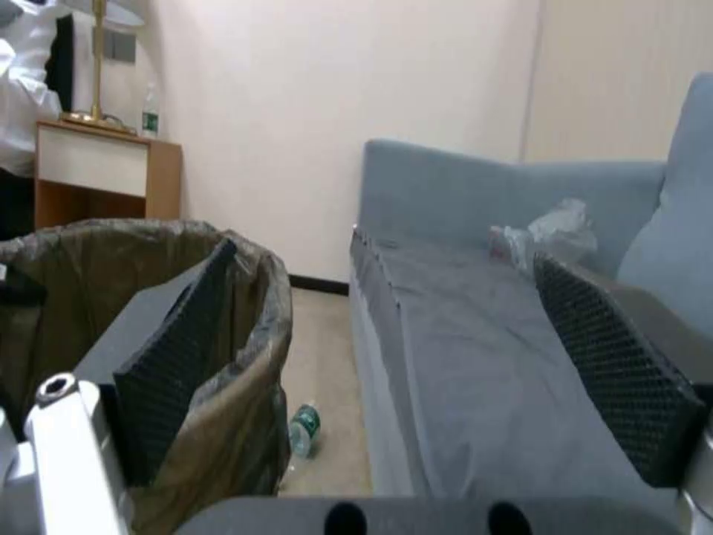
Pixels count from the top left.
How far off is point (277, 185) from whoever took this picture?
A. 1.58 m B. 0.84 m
A.
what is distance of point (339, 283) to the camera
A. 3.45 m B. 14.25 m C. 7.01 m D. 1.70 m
D.
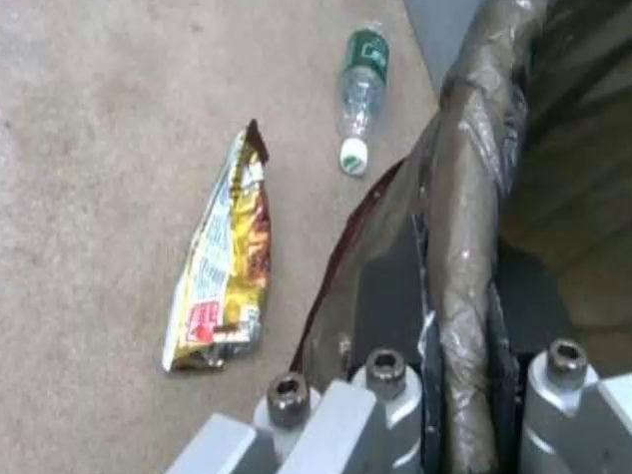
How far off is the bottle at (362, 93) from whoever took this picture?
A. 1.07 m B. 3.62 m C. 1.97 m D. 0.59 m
D.
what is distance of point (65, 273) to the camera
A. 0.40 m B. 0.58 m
A.
